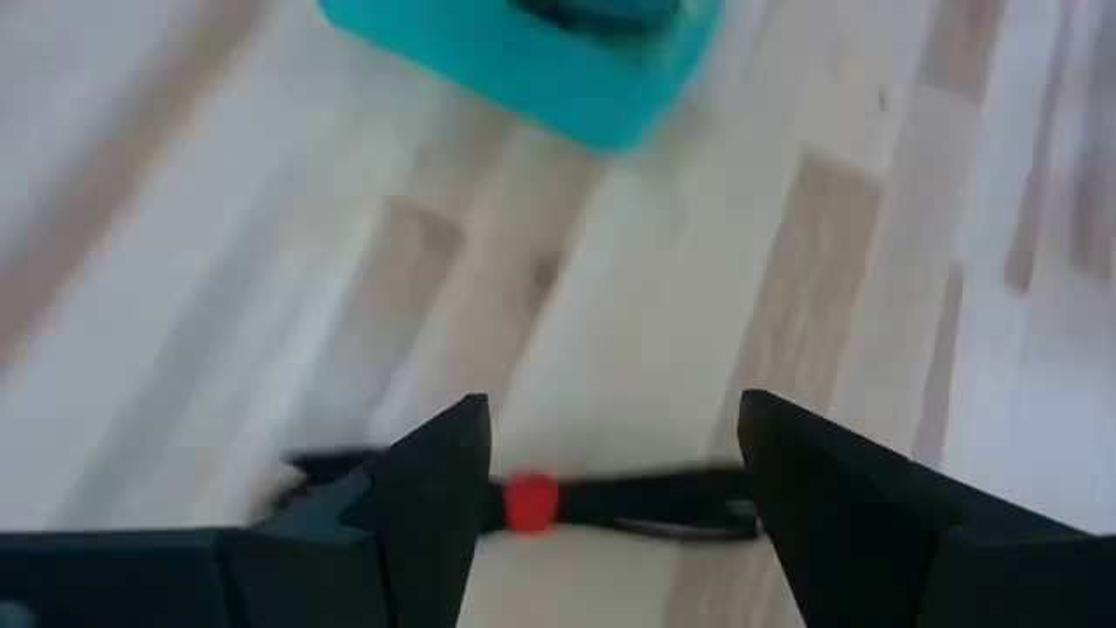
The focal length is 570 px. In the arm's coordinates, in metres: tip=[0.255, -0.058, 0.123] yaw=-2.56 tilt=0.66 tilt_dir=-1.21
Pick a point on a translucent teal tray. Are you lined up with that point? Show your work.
Translucent teal tray: pixel (595, 86)
Spot straight below the gripper: (536, 455)
Error right in the picture ≈ 0.018 m
Error up in the picture ≈ 0.149 m
Picture right, in the arm's axes = (cos(yaw), sin(yaw)) = (cos(-2.56), sin(-2.56)) = (-0.836, -0.549)
Picture up, in the arm's axes = (-sin(yaw), cos(yaw)) = (0.549, -0.836)
Move = error right * picture right + error up * picture up = 0.018 * (-0.836, -0.549) + 0.149 * (0.549, -0.836) = (0.067, -0.134) m
Target = tip + move = (0.255, -0.058) + (0.067, -0.134) = (0.322, -0.192) m
Length of the move = sqrt(0.067^2 + (-0.134)^2) = 0.150 m
Lined up (within 0.02 m)? 0.150 >= 0.02, so no
